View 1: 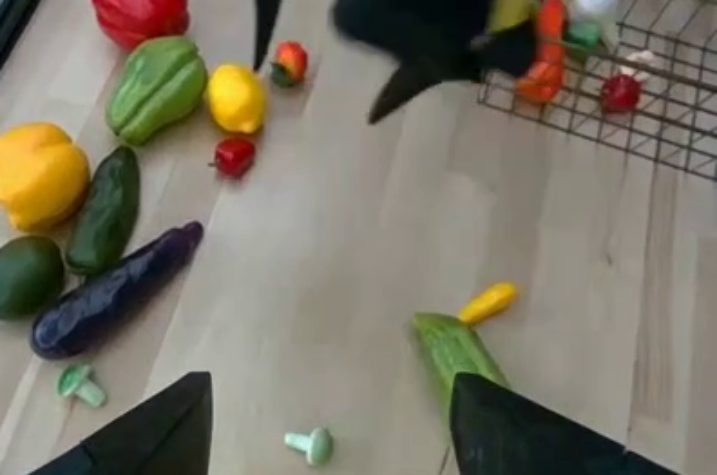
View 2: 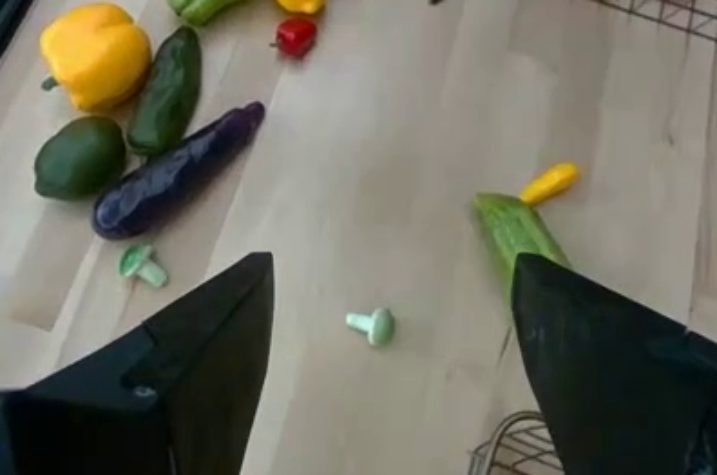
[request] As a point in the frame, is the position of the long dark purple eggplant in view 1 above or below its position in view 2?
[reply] below
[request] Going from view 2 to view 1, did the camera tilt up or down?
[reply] up
